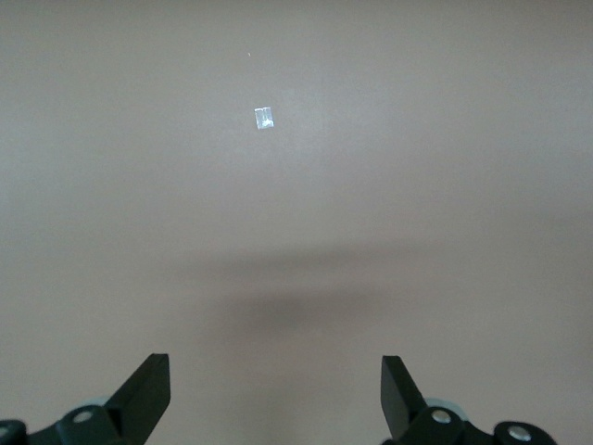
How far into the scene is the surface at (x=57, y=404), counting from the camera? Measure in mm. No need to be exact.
608 millimeters
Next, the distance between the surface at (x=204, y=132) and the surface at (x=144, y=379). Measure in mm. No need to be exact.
461 millimeters
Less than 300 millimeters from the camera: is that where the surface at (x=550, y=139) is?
Nope
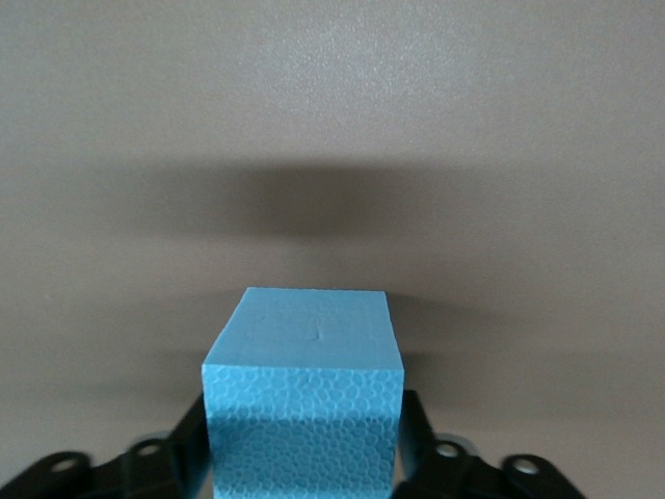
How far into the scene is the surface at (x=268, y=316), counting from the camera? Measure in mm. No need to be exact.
141 millimeters
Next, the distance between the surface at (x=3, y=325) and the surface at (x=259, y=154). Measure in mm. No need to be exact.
136 millimeters
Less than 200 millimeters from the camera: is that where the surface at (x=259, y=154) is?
Yep
